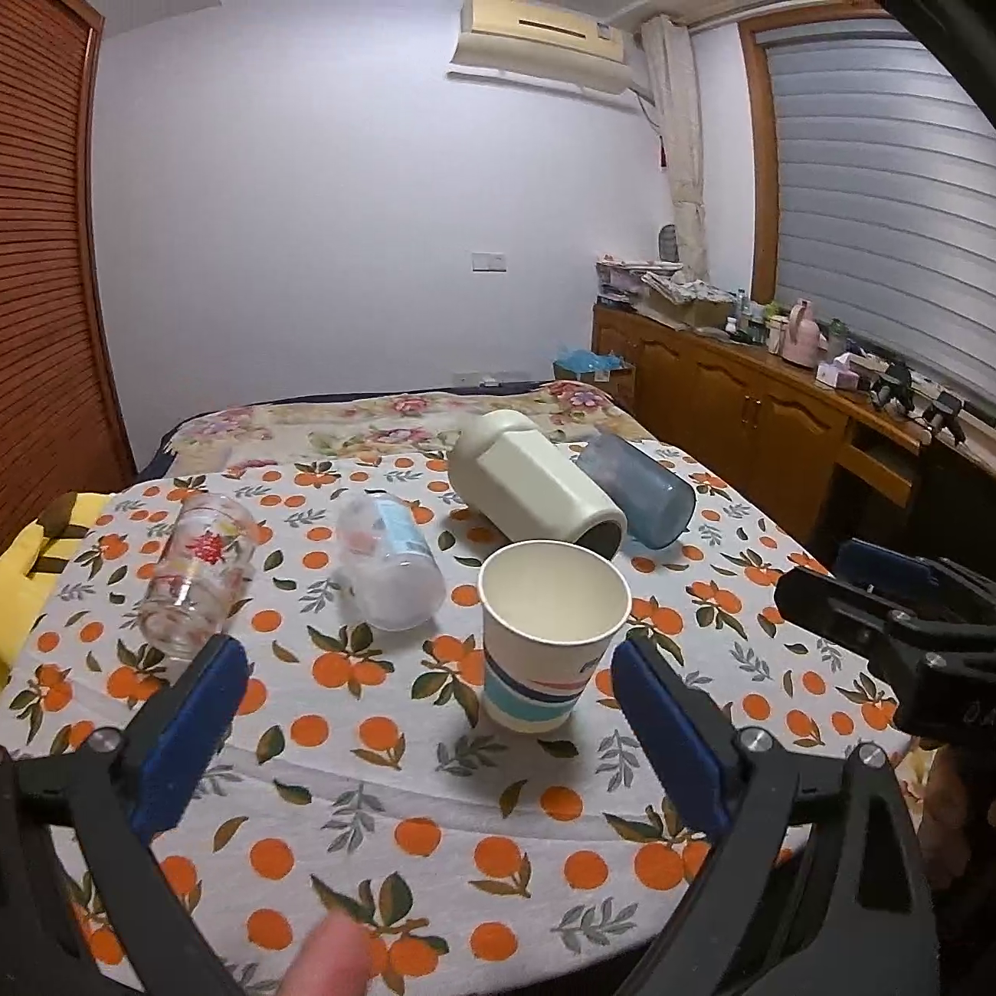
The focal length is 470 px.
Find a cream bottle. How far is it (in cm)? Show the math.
Location: (535, 479)
Edge pixels: (501, 531), (569, 457)
Size in pixels = sqrt((569 - 501)^2 + (531 - 457)^2) = 100 px
Real size ≈ 7.4 cm
Distance from the camera = focal length * real size / size in pixels = 470 * 7.4 / 100 = 34.8 cm
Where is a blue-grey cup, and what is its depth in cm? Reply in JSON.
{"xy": [639, 491], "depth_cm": 35.1}
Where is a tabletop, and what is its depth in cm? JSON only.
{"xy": [405, 774], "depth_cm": 20.4}
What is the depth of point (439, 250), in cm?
195.4
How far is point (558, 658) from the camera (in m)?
0.18
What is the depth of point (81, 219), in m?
0.78
